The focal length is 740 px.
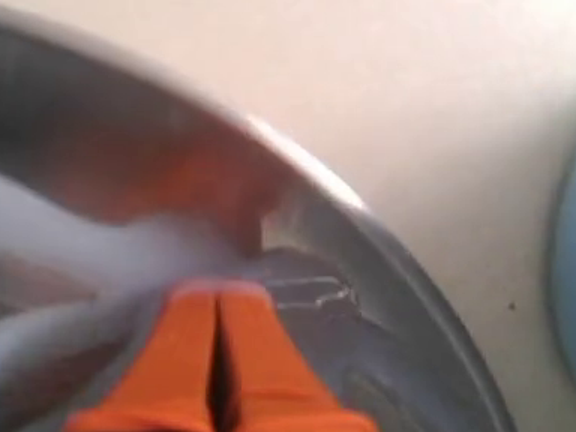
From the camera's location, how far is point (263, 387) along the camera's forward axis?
8.9 centimetres

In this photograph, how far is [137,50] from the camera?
0.380 feet

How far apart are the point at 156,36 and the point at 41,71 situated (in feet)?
0.066

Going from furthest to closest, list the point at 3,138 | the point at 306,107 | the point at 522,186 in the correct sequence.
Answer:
the point at 522,186
the point at 306,107
the point at 3,138

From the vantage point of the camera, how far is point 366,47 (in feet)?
0.441

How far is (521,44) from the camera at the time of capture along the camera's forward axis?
0.150 meters

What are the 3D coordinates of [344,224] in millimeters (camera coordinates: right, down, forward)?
(10, 1, 135)

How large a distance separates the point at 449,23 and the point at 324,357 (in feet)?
0.218

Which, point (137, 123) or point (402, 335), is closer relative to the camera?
point (137, 123)

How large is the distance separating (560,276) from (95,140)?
9.7 centimetres

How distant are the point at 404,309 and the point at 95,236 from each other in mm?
59

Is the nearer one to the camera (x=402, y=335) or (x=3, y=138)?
(x=3, y=138)

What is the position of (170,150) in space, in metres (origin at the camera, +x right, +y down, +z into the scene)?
(-0.019, -0.011, 0.119)

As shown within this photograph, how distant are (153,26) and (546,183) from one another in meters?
0.088

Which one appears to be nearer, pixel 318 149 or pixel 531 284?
pixel 318 149

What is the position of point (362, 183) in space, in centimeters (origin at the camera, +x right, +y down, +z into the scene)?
(1.4, -0.6, 13.8)

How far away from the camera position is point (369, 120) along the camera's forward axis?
5.39 inches

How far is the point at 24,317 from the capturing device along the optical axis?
11.4cm

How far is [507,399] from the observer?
0.526 feet

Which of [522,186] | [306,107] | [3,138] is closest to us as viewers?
[3,138]

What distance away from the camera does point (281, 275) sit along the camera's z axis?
0.130 metres

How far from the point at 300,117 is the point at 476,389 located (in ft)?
0.206

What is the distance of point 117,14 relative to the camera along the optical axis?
11.4 centimetres
